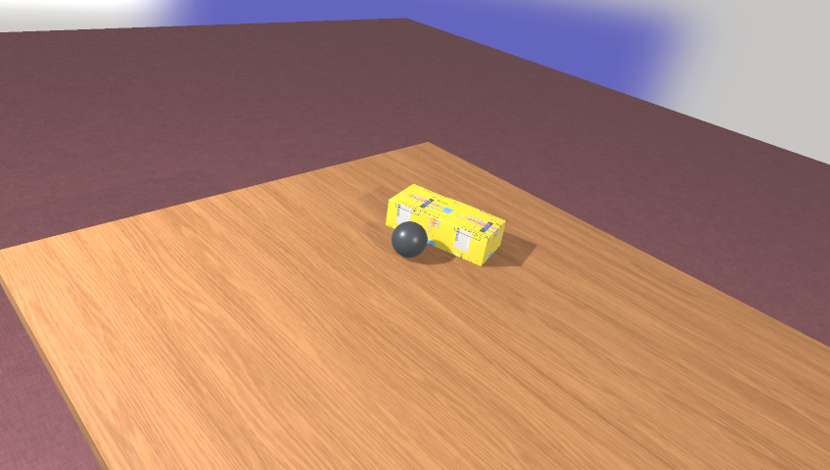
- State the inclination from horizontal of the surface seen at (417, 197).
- 0°
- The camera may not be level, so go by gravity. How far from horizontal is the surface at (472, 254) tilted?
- 90°
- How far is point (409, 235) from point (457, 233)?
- 60 mm
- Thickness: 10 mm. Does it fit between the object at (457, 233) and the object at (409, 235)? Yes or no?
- yes
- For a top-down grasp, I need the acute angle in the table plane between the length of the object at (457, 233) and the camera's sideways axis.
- 30°
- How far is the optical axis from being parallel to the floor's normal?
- 59°
